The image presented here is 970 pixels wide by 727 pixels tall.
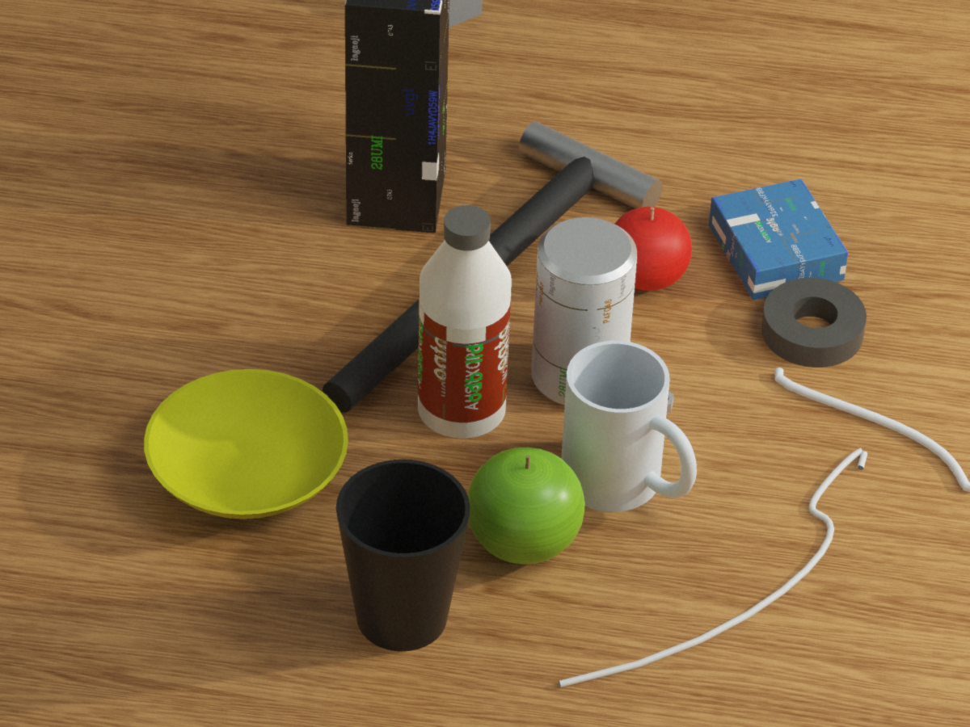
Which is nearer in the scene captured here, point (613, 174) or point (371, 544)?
point (371, 544)

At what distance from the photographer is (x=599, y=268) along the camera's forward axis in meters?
2.003

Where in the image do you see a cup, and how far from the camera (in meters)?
[402, 523], 1.928 meters

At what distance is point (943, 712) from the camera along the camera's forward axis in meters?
1.897

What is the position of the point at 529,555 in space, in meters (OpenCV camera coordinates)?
(0.029, 0.123, 1.945)

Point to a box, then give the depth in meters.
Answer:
(777, 237), 2.171 meters

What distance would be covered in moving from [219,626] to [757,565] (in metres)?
0.351

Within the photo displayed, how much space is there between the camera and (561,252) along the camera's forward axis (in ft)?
6.605

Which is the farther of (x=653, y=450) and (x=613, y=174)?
(x=613, y=174)

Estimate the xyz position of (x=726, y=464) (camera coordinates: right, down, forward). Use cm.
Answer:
(16.2, 6.8, 204.7)

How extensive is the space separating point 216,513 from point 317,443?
4.02 inches

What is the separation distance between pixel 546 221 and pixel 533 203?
0.016 m

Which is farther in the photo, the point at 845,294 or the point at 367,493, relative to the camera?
the point at 845,294

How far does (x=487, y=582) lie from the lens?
1965 mm

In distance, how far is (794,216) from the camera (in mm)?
2187

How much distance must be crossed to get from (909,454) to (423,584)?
15.11 inches

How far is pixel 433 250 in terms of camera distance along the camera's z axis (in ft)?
7.196

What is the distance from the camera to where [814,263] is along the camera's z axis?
2159 millimetres

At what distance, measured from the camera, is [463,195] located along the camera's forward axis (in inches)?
88.09
